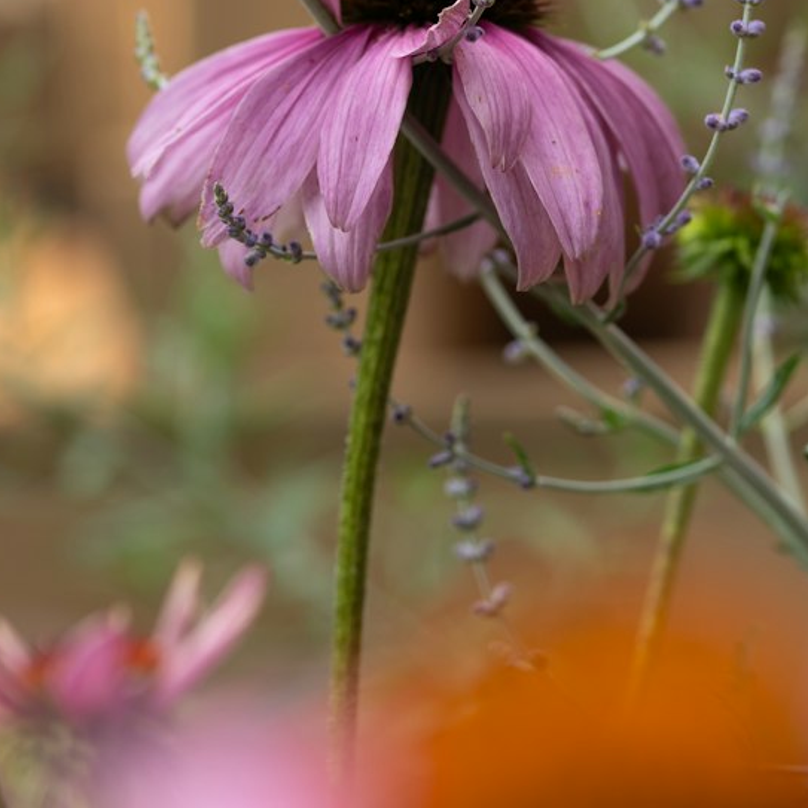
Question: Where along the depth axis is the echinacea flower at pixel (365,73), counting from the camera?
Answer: 486 millimetres

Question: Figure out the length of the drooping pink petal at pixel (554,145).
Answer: 34 millimetres

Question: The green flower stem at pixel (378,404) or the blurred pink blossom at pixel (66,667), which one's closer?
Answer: The green flower stem

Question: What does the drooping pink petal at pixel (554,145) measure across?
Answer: 10 millimetres

